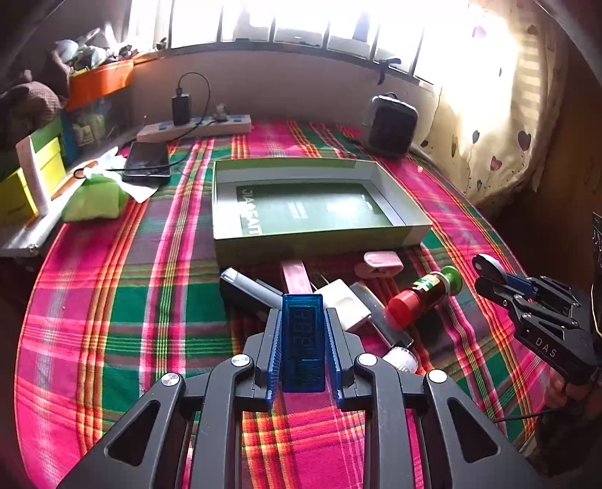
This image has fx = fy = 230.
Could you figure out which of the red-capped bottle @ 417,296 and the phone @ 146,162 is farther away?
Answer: The phone.
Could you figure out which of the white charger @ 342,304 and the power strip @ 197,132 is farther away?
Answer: The power strip.
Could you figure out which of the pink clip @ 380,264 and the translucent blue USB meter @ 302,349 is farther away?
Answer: The pink clip.
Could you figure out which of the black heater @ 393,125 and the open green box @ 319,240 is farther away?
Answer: The black heater.
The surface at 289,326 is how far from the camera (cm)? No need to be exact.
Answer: Roughly 11 cm.
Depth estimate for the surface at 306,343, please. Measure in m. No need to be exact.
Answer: Roughly 0.11 m.
